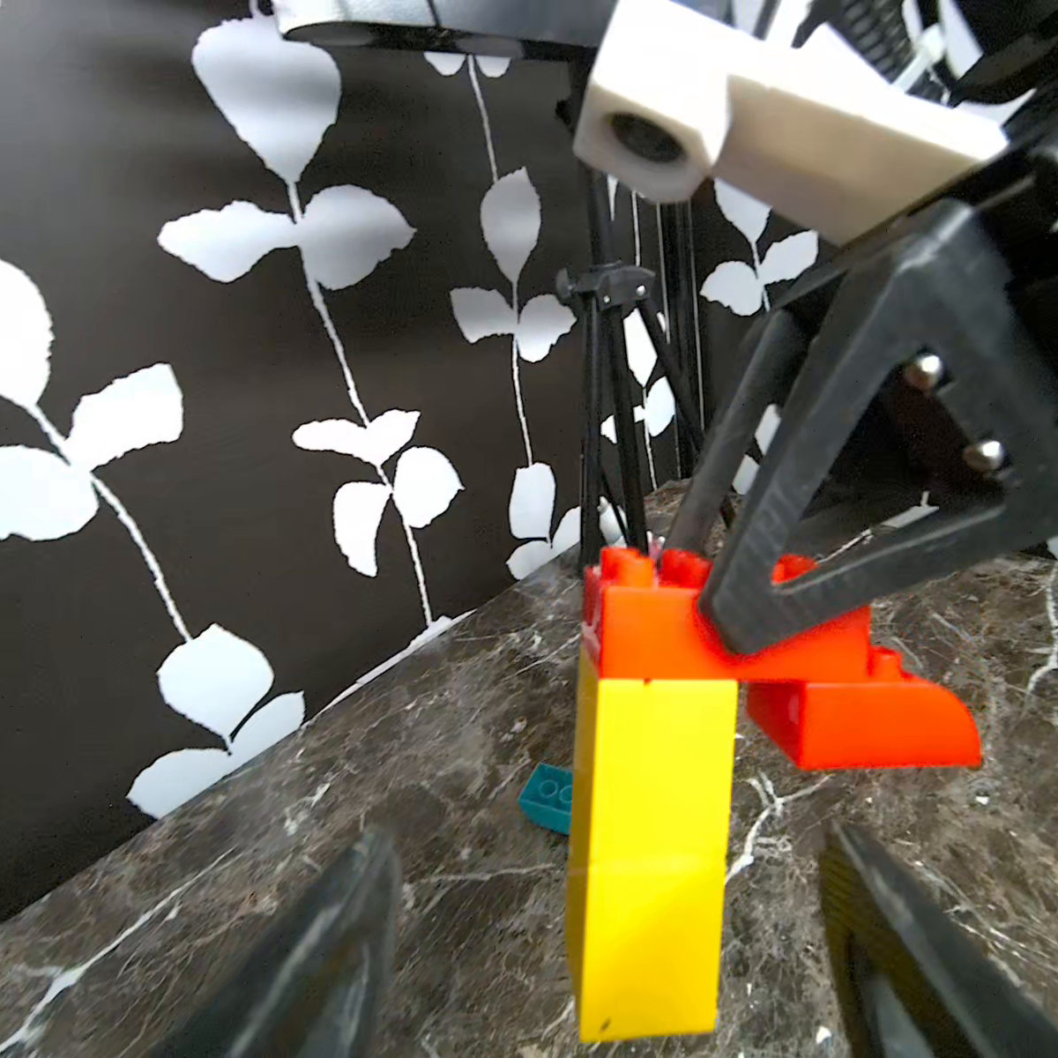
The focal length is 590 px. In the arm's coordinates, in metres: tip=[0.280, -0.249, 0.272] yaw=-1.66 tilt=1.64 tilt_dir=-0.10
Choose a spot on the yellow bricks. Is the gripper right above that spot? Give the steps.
Yellow bricks: at (647, 824)
Going straight down, the gripper lands: below the image
Gap right in the image ≈ 0.006 m
Gap up in the image ≈ 0.028 m
Image right, in the arm's axes = (cos(yaw), sin(yaw)) = (cos(-1.66), sin(-1.66)) = (-0.089, -0.996)
Image up, in the arm's axes = (-sin(yaw), cos(yaw)) = (0.996, -0.089)
Move = gap right × image right + gap up × image up = 0.006 × (-0.089, -0.996) + 0.028 × (0.996, -0.089) = (0.027, -0.008) m
Goal = tip + move = (0.280, -0.249) + (0.027, -0.008) = (0.307, -0.257) m
Distance to move = √(0.027² + (-0.008)²) = 0.028 m
Lined up (within 0.02 m)? 0.028 ≥ 0.02, so no
